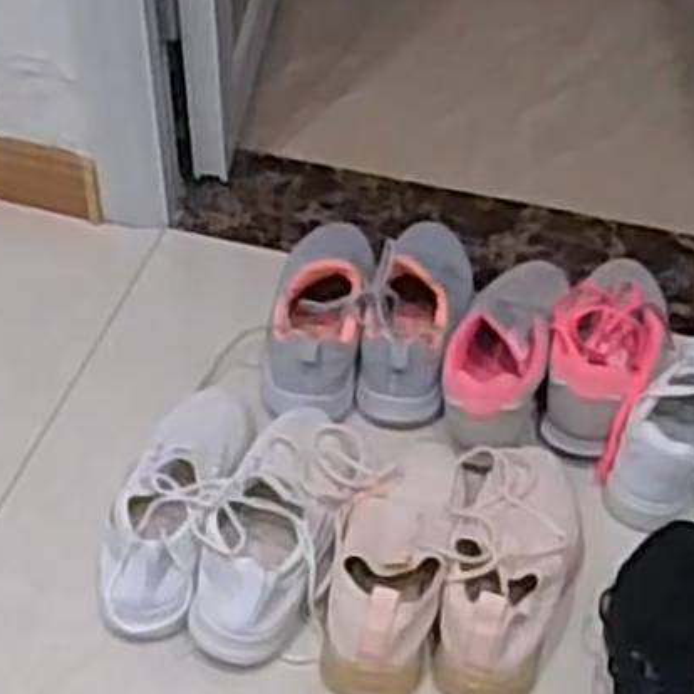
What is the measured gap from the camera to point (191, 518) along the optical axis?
0.976 metres

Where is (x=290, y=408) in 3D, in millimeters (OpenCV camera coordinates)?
(-49, 54, 1121)

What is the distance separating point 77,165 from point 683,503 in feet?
2.203

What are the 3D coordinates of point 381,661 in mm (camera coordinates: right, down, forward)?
(25, 230, 917)

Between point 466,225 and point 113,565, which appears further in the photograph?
point 466,225

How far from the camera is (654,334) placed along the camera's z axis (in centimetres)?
110.9

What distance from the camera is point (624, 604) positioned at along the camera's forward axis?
967mm

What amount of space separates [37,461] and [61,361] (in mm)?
106

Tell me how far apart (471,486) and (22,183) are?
584mm

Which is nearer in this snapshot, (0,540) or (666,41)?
(0,540)

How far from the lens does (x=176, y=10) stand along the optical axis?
4.016 feet

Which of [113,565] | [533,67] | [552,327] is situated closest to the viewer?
[113,565]

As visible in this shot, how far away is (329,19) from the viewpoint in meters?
1.665

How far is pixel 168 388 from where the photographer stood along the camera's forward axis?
1225mm

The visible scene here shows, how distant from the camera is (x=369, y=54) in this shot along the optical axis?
1.606 metres

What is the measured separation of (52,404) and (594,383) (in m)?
0.475

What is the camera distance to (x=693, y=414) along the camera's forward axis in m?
1.091

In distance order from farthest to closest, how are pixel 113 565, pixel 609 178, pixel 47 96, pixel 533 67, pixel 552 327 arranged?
pixel 533 67 → pixel 609 178 → pixel 47 96 → pixel 552 327 → pixel 113 565

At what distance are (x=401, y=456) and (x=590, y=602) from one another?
19.7cm

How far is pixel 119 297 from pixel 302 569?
0.407 metres

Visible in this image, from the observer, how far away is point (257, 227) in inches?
51.73

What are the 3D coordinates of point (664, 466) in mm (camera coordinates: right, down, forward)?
(261, 98, 1027)

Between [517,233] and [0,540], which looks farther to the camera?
[517,233]
